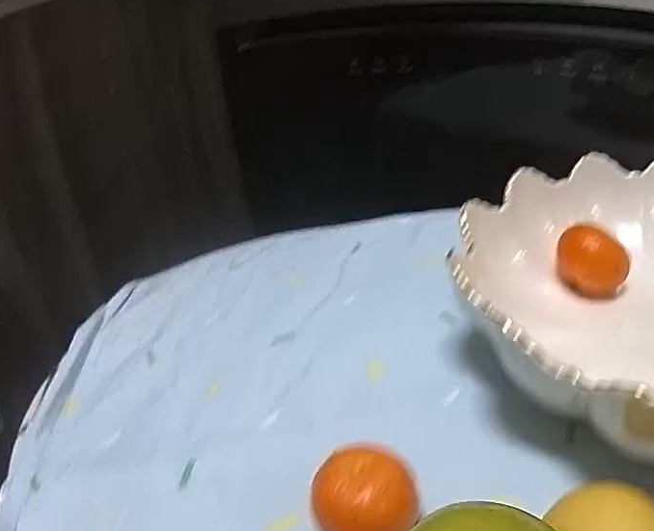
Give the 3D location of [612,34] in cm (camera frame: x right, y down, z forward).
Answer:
(23.7, -22.6, 46.8)

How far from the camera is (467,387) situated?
0.977 feet

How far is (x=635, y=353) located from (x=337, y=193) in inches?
17.90

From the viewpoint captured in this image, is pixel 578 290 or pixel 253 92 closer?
pixel 578 290

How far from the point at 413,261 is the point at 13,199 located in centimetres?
37.3

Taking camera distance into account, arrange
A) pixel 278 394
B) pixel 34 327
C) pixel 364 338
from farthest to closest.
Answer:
pixel 34 327 > pixel 364 338 > pixel 278 394

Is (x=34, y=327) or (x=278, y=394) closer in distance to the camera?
(x=278, y=394)

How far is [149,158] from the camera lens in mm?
658

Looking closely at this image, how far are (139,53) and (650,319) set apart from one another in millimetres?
577

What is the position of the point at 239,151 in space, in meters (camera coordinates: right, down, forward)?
(-0.111, -0.144, 0.726)

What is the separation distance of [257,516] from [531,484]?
125 mm

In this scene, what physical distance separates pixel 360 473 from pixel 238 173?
1.883 ft

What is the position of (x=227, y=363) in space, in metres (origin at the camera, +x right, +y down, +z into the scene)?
(-0.061, 0.057, 0.353)

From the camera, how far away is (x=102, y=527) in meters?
0.26

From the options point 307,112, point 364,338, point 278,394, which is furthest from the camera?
point 307,112

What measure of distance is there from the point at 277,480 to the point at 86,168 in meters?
0.44

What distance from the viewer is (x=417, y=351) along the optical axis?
1.091ft

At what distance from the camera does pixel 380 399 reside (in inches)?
11.88

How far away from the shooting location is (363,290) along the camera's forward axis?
0.40 metres

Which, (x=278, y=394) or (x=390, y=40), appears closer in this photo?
(x=278, y=394)

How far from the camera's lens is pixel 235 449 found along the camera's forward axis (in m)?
0.29

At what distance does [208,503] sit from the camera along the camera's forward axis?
0.26 meters

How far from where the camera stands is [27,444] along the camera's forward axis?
315 millimetres
